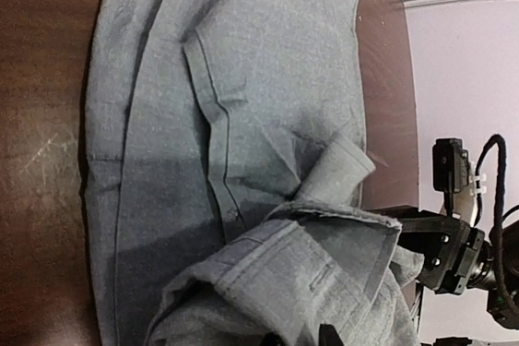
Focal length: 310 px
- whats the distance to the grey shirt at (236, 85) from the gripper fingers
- About 11.4 cm straight-line.
